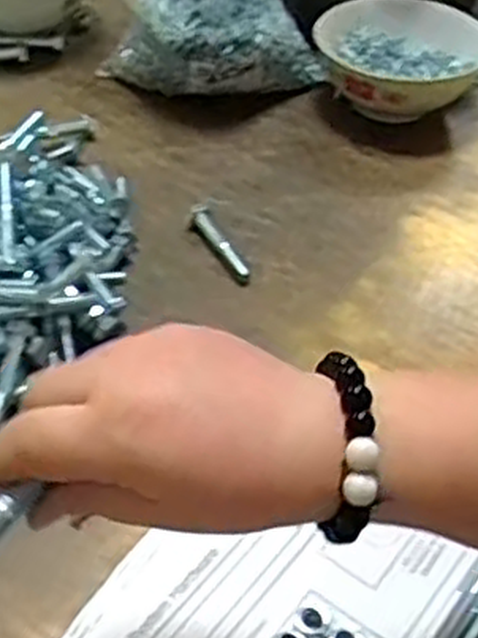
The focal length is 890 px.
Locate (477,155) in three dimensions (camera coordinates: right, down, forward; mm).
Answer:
(183, -125, 714)

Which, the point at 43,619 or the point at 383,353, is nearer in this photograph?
the point at 43,619

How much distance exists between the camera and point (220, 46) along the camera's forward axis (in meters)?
0.690

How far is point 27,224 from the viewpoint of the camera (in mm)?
537

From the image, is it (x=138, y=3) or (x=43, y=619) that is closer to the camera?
(x=43, y=619)

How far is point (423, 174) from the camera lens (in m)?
0.684

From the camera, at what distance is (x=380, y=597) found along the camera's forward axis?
401mm

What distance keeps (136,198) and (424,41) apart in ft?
0.936

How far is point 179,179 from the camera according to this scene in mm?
671

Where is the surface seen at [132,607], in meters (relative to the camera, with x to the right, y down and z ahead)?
(-0.048, 0.130, 0.392)

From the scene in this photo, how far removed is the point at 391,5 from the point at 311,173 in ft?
0.585

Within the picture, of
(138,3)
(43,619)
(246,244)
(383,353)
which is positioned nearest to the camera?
(43,619)

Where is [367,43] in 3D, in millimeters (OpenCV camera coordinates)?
(104, -224, 755)

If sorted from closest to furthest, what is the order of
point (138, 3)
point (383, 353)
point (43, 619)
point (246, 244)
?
1. point (43, 619)
2. point (383, 353)
3. point (246, 244)
4. point (138, 3)

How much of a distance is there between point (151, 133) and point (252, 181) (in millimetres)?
99

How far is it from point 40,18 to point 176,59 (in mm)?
153

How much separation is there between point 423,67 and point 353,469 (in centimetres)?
55.1

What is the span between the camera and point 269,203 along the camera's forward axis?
652mm

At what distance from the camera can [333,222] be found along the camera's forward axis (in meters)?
0.638

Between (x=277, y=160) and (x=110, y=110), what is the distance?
14.9 centimetres

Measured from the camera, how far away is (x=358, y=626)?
0.392 m

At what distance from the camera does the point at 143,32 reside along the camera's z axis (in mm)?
704
